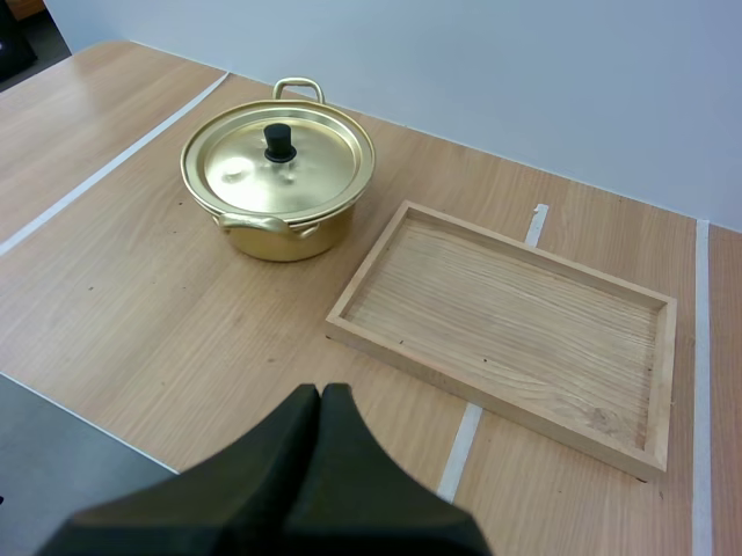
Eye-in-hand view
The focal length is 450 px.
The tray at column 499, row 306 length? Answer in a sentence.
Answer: At its longest, the tray at column 499, row 306 measures roughly 26.0 cm.
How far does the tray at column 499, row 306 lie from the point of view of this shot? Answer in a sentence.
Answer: The distance between the lens and the tray at column 499, row 306 is 39.3 cm.
